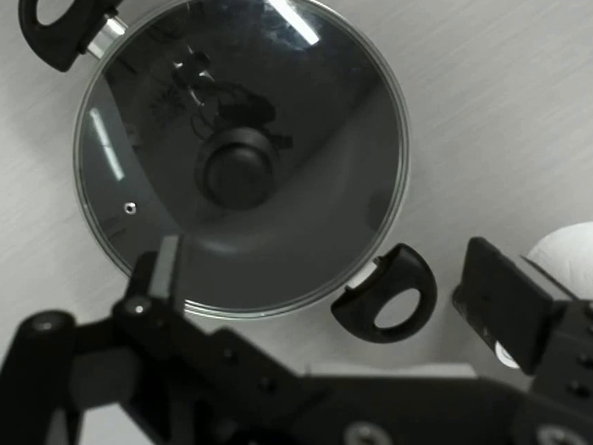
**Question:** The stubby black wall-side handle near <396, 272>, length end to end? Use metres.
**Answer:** 0.082

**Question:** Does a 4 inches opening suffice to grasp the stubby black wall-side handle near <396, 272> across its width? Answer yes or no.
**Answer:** yes

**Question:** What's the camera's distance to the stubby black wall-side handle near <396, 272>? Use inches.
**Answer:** 15.5

